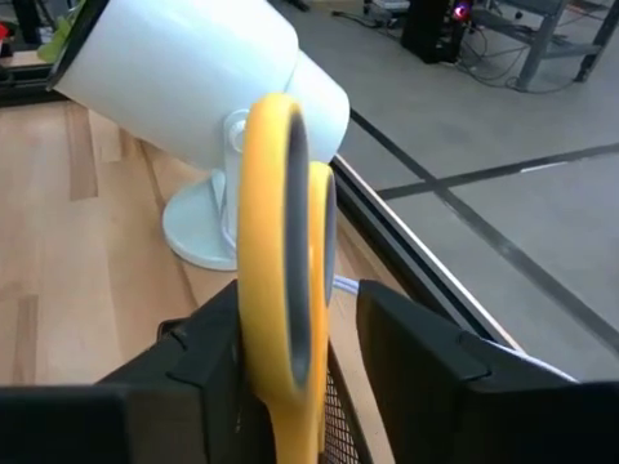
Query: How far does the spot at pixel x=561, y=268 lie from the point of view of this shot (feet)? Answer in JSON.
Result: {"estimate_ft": 5.3}
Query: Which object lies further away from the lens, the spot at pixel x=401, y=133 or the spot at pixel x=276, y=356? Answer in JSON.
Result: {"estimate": "spot at pixel x=401, y=133"}
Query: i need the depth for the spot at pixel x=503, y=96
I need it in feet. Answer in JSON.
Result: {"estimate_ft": 9.3}
